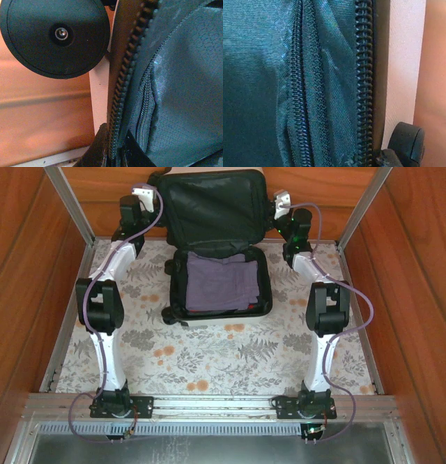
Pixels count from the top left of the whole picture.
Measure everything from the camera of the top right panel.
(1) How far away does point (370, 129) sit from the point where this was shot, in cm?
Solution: 8.2 cm.
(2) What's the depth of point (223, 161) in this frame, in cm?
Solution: 19.2 cm.
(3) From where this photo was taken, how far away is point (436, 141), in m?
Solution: 0.236 m.
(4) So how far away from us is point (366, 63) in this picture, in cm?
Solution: 8.1 cm.
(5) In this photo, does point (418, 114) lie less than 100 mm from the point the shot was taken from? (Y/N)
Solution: N.
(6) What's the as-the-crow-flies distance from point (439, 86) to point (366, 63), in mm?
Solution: 165 mm.
